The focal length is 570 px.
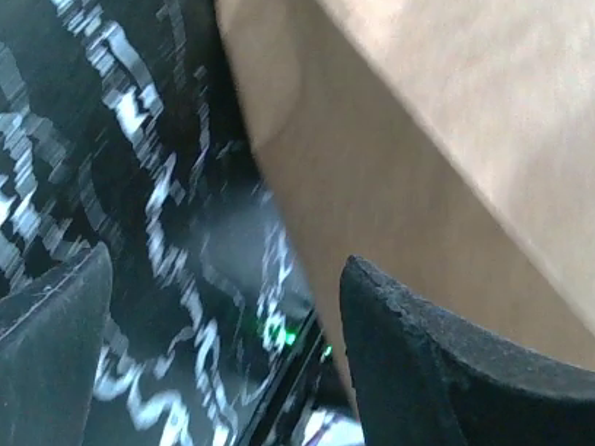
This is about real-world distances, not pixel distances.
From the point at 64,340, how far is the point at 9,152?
0.248 ft

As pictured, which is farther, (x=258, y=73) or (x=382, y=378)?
(x=258, y=73)

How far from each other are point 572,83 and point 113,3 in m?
0.140

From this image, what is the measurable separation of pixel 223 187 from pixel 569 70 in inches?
6.32

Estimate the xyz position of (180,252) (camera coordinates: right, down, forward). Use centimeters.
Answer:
(-5.3, 1.3, 25.3)

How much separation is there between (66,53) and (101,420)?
5.65 inches

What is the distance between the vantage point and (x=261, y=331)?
0.357 metres

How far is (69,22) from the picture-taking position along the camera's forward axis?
166mm

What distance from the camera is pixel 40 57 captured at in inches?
6.24

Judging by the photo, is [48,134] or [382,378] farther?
[48,134]

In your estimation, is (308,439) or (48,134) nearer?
(48,134)

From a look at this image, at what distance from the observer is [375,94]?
0.170 meters

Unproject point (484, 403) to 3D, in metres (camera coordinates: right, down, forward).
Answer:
(0.021, 0.021, 0.069)

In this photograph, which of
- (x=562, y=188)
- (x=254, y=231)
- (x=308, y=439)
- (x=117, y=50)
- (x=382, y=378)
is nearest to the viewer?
(x=382, y=378)

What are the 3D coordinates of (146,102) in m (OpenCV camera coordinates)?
(-0.057, -0.045, 0.208)

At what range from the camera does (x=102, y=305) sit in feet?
0.464

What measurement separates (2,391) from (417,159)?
12.4cm

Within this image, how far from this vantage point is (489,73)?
16.2 centimetres

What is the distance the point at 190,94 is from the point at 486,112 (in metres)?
0.123

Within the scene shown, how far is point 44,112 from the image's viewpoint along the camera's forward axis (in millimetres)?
165

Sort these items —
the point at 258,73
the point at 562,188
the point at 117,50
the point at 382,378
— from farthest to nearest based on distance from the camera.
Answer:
1. the point at 258,73
2. the point at 117,50
3. the point at 562,188
4. the point at 382,378

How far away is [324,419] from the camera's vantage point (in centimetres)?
51.5

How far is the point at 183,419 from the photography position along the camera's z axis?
0.943 ft
